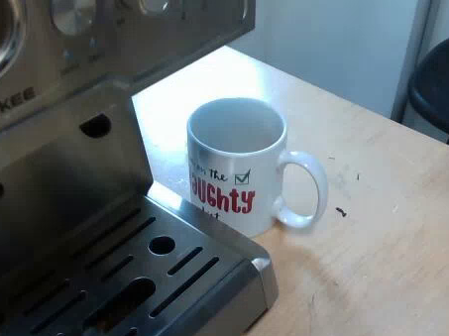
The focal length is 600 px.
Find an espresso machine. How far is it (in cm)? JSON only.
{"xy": [56, 189], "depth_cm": 40.2}
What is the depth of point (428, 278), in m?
0.503
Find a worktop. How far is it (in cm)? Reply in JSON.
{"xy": [412, 274], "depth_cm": 50.5}
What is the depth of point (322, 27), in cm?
141.3
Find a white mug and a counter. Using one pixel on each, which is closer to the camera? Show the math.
White mug: at (239, 165), depth ≈ 45.6 cm
Counter: at (422, 254), depth ≈ 52.2 cm
Depths: 45.6 < 52.2
Closer to the camera: white mug
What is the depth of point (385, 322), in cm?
46.7
